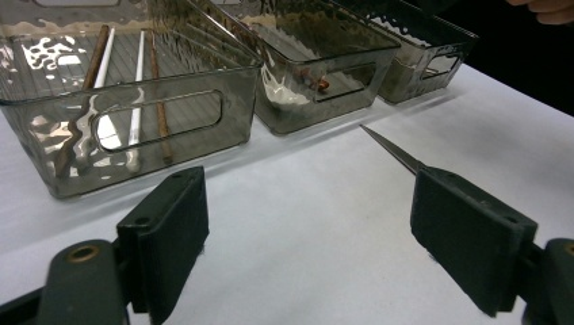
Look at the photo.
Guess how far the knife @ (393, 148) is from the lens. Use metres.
~0.305 metres
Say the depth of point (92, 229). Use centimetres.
~18.0 centimetres
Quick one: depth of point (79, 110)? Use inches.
~6.2 inches
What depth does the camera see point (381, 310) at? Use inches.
~7.0 inches
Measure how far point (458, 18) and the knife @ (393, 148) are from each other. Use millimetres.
~519 millimetres
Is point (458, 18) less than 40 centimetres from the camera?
no
